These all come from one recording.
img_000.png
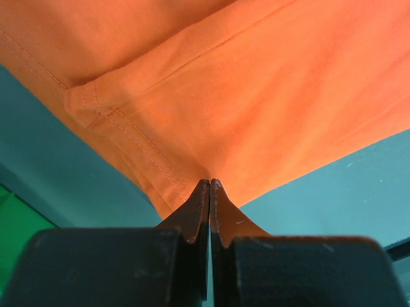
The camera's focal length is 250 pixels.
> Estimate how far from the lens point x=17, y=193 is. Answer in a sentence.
Point x=17, y=193 sits about 6.2 inches away.
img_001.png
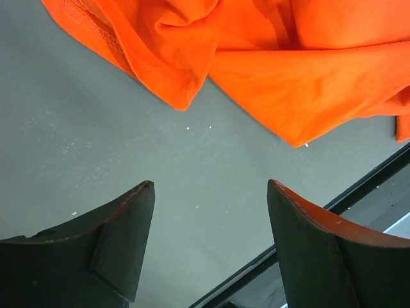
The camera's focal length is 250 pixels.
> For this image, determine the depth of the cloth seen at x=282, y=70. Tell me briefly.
About 7.4 inches from the camera.
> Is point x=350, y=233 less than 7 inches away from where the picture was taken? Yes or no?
Yes
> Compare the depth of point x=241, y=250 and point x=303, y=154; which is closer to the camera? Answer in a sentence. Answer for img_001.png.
The nearer one is point x=303, y=154.
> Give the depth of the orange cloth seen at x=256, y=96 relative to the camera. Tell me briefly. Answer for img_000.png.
Roughly 5.4 inches.
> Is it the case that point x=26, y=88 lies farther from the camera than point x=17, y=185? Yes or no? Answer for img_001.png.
No
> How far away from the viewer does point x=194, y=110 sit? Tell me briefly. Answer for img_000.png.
5.3 inches from the camera.
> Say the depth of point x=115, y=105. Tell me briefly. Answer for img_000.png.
Roughly 5.0 inches.
